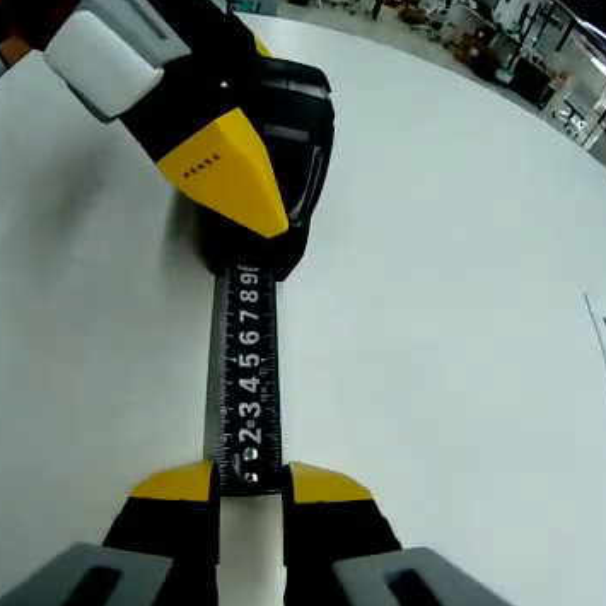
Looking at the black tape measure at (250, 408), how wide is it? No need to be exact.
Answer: 1 inch.
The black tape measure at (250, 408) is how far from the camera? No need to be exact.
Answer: 5 inches.
